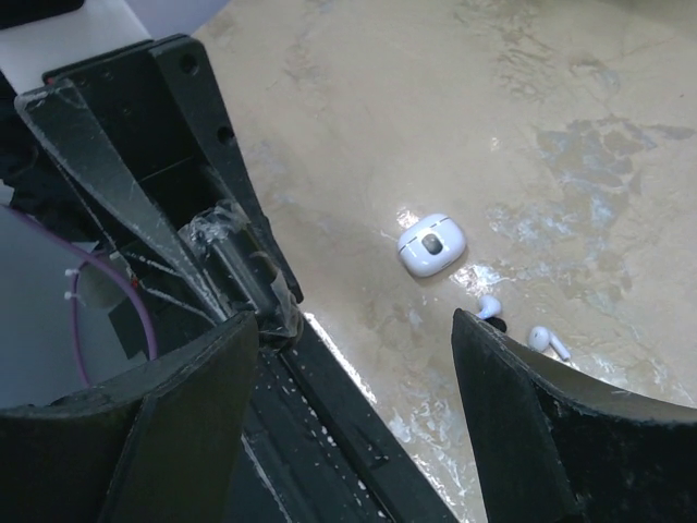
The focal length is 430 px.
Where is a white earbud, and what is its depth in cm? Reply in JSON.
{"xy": [540, 338], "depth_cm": 30.9}
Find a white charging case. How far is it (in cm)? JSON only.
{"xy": [433, 242], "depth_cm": 34.8}
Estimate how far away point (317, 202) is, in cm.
43.1
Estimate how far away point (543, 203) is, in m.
0.355
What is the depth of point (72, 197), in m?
0.319
